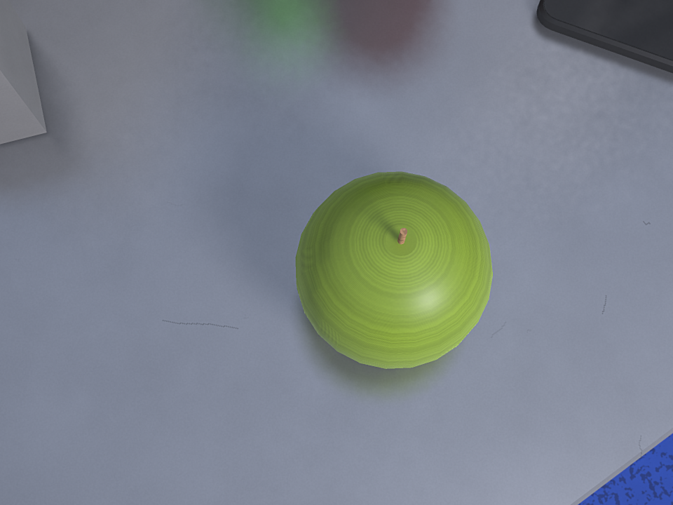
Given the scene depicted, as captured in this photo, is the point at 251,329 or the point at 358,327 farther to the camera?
the point at 251,329

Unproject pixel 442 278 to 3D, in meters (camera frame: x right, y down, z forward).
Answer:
(0.037, 0.009, 0.278)

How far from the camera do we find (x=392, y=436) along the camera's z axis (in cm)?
32.7

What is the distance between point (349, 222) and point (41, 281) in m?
0.15

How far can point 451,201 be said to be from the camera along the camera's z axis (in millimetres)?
293

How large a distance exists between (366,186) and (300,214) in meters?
0.07

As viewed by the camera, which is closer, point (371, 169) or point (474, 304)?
point (474, 304)

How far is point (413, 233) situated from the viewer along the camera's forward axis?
27.9 cm

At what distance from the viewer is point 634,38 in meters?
0.38

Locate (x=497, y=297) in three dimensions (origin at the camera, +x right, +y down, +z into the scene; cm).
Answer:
(7.1, 2.0, 34.5)

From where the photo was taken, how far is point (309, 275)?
291 millimetres

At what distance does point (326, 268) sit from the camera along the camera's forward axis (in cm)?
28.4

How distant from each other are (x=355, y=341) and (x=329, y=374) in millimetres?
51

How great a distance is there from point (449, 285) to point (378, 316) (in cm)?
2.7

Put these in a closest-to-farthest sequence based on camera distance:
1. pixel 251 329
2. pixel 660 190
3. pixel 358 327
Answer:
pixel 358 327 → pixel 251 329 → pixel 660 190

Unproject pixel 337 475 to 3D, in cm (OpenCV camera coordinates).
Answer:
(0.0, 9.1, 32.2)

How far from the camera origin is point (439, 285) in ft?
0.91

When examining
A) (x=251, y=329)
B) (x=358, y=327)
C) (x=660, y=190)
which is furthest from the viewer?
(x=660, y=190)

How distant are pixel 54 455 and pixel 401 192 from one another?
0.18 m

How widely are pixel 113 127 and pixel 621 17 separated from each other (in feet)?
0.81

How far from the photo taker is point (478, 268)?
0.943 feet

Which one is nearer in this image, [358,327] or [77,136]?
[358,327]

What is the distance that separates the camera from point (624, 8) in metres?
0.38
